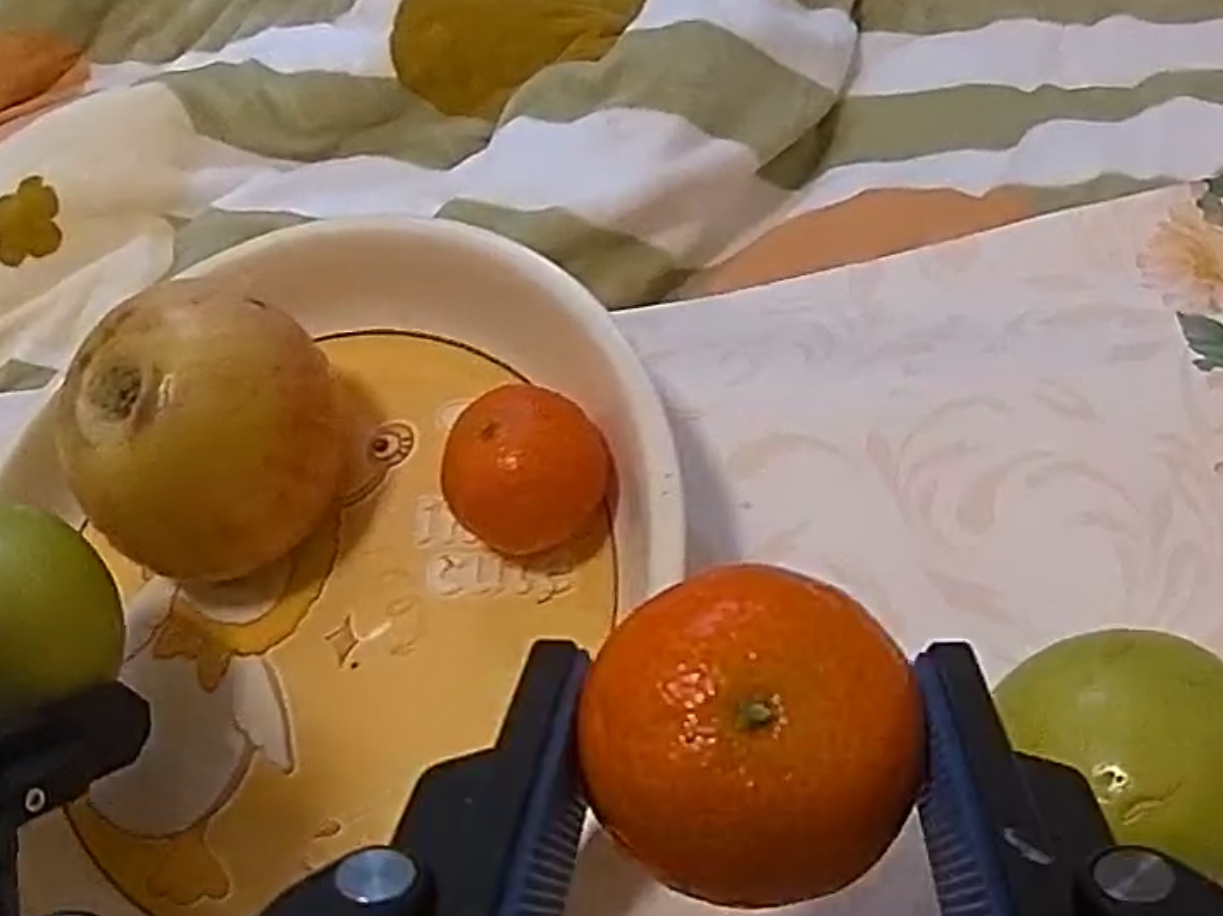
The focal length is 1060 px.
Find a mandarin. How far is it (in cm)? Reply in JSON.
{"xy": [746, 706], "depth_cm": 9.9}
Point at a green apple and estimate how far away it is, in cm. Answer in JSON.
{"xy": [1149, 713], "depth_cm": 15.7}
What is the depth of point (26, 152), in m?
0.621
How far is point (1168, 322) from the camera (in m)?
0.256
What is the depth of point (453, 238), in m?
0.255
